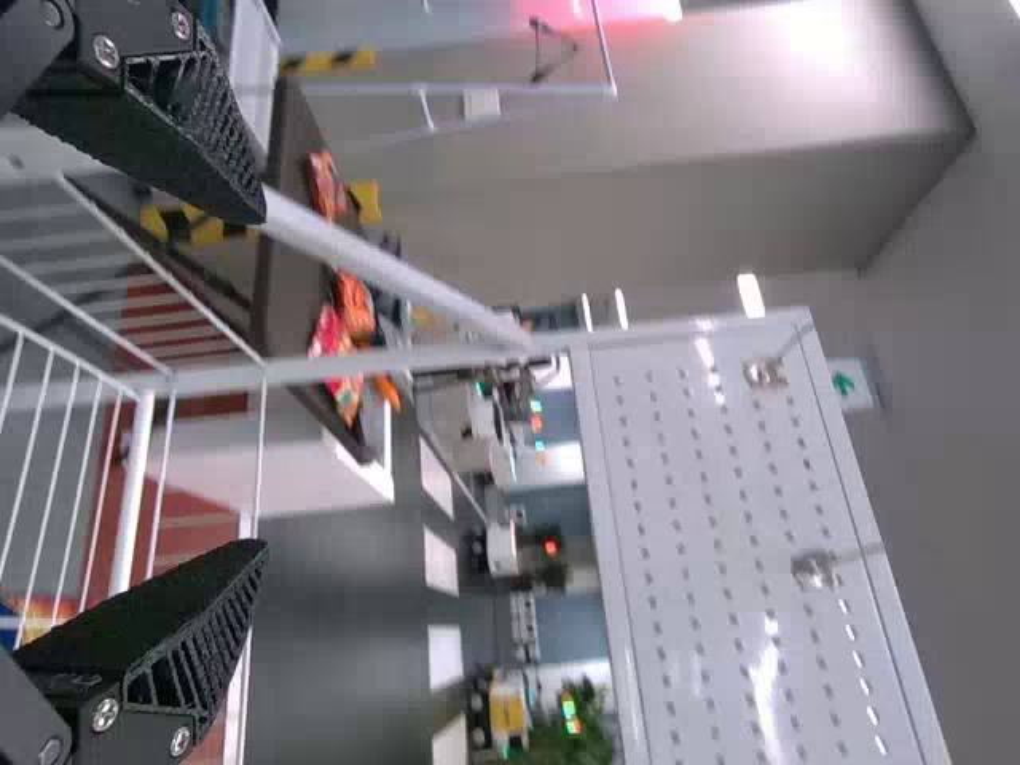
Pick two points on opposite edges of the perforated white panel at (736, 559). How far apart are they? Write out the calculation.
Real span ≈ 19.1 cm
Edges: (602, 584), (878, 534)
Apparent span = sqrt((878 - 602)^2 + (584 - 534)^2) = 280 px
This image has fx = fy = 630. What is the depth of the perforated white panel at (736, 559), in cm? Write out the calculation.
Distance = focal length * real span / apparent span = 630 * 19.1 / 280 = 43.0 cm
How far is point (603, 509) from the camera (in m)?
0.441
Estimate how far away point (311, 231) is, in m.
0.335
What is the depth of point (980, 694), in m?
2.065
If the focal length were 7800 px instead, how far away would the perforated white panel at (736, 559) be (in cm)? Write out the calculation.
Distance = focal length * real span / apparent span = 7800 * 19.1 / 280 = 532.1 cm
